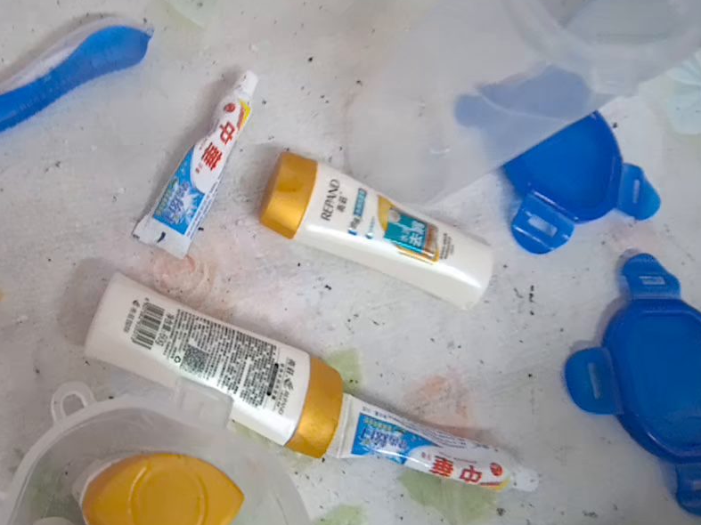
Query: I need to know: is pixel x=67, y=375 over 5 inches from the camera? Reply YES or NO.
Result: YES
Query: What's the as-the-crow-flies distance from pixel x=573, y=106 to pixel x=389, y=282?
Result: 4.5 inches
Query: what is distance of pixel x=573, y=106 to the camera
Result: It's 10.5 inches away.
Query: What's the camera depth reading for pixel x=389, y=282?
Result: 13.3 inches, roughly.
Query: Need depth of pixel x=650, y=433 from the camera.
Result: Its depth is about 14.7 inches.
